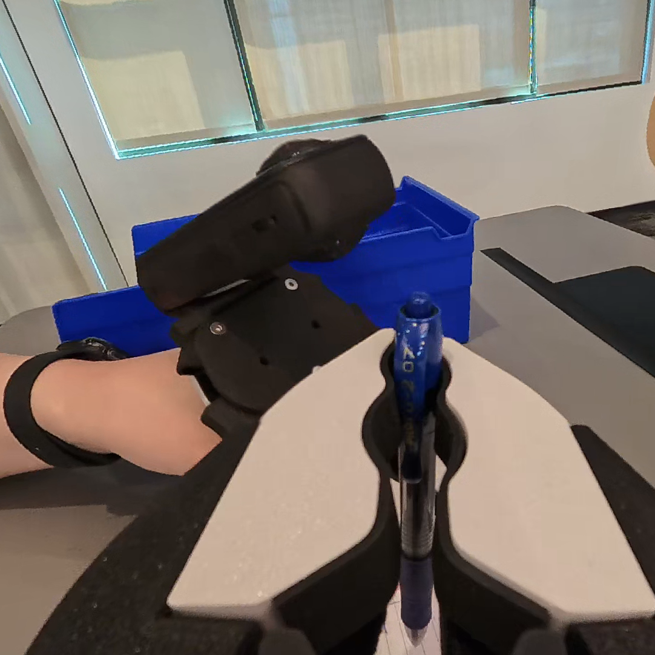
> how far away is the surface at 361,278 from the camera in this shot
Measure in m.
Approximately 0.348 meters.
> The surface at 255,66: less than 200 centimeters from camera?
No
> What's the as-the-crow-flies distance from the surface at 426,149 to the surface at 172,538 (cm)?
approx 297.0 centimeters
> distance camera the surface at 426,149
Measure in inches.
The surface at 426,149 sits about 110.2 inches away.
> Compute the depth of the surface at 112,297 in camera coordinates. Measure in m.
0.339 meters, roughly.
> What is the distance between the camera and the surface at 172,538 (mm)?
I'd estimate 73 millimeters.
